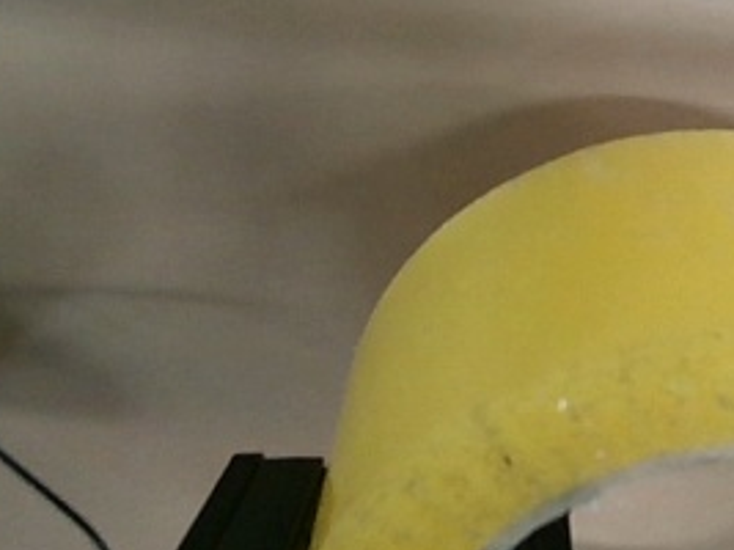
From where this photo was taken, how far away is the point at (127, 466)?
21.9 centimeters

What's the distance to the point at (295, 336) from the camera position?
20.1 centimeters

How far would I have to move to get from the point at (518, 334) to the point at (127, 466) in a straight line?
12.6 centimeters

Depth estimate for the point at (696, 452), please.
10.6 centimeters

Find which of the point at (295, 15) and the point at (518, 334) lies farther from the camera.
the point at (295, 15)

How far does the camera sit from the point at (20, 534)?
23.0 centimeters

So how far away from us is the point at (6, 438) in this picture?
21.9 centimeters

